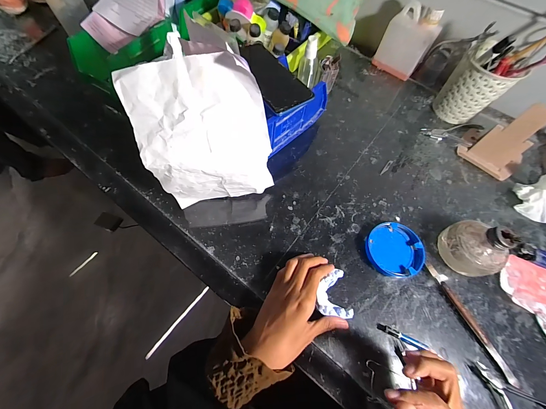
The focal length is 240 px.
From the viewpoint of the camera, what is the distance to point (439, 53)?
0.47m

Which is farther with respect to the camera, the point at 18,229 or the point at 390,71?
the point at 18,229

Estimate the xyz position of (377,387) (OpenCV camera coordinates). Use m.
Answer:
(0.124, 0.217, 0.286)

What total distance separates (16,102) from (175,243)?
42.8 cm

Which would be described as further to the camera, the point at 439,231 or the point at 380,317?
the point at 439,231

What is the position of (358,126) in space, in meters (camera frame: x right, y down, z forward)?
(0.163, -0.150, 0.461)

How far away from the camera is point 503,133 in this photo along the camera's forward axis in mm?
397

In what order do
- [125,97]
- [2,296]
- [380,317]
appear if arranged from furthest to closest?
[2,296]
[380,317]
[125,97]

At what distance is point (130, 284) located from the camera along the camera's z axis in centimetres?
100.4

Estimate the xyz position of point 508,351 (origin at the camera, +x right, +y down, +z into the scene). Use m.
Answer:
(0.299, 0.188, 0.305)

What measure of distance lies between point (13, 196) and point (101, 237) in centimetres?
52.7

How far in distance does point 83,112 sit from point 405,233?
589mm

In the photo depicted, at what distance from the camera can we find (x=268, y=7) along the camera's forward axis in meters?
0.47

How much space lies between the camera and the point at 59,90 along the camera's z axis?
461 millimetres

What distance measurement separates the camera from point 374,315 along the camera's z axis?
0.32 metres

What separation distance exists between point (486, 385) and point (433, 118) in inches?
17.19

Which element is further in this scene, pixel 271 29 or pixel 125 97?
pixel 271 29

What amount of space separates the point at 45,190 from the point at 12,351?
66.6 centimetres

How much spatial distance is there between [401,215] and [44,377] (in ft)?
4.12

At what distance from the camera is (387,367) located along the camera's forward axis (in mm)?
293

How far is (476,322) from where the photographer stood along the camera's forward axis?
31.2cm

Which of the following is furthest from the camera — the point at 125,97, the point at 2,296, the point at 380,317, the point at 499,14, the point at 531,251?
the point at 2,296

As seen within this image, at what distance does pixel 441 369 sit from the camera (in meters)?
0.22
